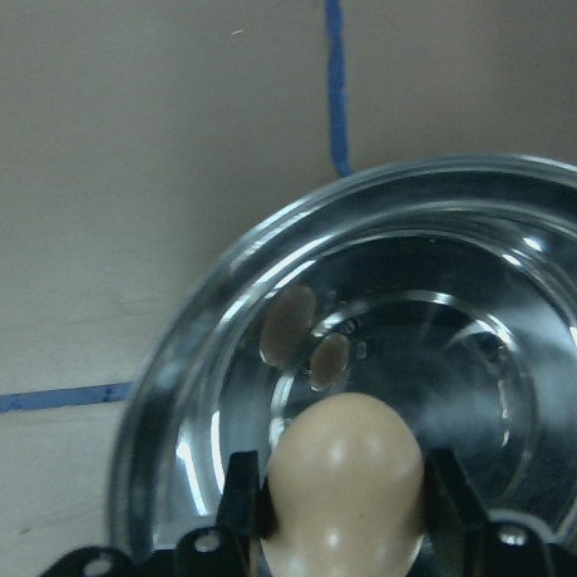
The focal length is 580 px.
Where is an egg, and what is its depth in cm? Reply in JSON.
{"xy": [346, 463], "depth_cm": 14.0}
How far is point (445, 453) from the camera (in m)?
0.15
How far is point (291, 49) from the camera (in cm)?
29.4
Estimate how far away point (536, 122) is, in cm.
29.9
